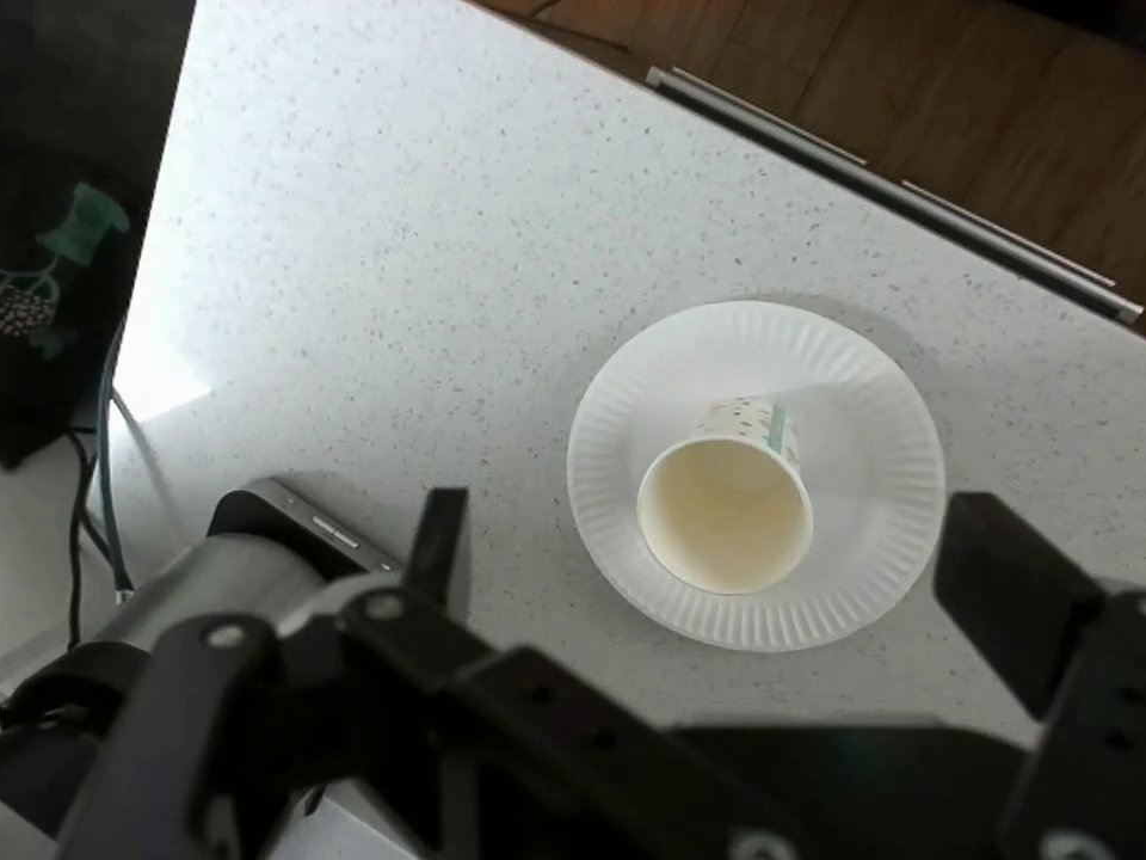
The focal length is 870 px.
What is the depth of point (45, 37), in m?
1.069
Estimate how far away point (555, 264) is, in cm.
54.0
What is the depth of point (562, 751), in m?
0.083
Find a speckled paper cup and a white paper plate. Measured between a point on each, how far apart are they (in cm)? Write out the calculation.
Speckled paper cup: at (726, 511), depth ~ 48.4 cm
White paper plate: at (737, 348), depth ~ 51.4 cm
Difference in the image plane ~ 9.4 cm
Depth difference = 51.4 - 48.4 = 3.0 cm
Distance = sqrt(difference in the image plane**2 + depth difference**2) = sqrt(9.4**2 + 3.0**2) = 9.9 cm
